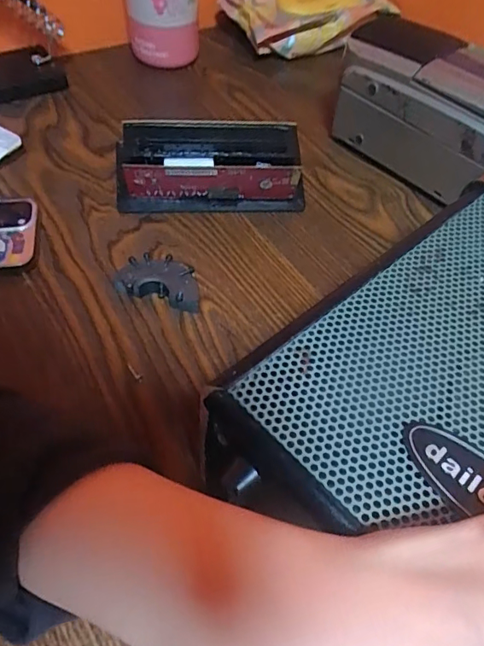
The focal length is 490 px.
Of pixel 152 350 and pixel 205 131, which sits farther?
pixel 205 131

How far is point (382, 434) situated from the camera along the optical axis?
0.186 m

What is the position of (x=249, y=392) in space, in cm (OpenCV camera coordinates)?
(0.3, 2.8, 19.3)

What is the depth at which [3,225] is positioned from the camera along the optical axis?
36.6cm

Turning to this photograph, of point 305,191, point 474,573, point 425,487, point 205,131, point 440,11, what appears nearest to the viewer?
point 474,573

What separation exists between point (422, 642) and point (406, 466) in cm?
7.0

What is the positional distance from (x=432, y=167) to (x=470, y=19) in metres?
0.339

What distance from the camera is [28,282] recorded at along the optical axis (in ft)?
1.148

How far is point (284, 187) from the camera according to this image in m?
0.387

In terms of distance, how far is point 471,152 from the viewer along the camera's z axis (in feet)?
1.202

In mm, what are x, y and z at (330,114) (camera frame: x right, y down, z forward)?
(85, -199, 469)

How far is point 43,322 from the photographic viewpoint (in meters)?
0.351

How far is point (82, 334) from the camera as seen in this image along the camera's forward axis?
339 millimetres

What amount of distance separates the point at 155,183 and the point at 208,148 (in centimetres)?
5.0

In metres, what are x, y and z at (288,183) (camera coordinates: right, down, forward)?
(0.036, -0.108, 0.382)

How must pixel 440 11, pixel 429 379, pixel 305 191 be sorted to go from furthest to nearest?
pixel 440 11, pixel 305 191, pixel 429 379

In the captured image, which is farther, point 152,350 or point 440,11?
point 440,11

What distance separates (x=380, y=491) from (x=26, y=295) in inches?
11.02

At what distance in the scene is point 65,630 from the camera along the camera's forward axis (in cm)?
22.2

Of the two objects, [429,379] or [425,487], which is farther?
[429,379]

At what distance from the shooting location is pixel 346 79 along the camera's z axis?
41.2 cm

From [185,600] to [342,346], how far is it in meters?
0.118

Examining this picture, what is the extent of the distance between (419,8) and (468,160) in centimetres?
31.4
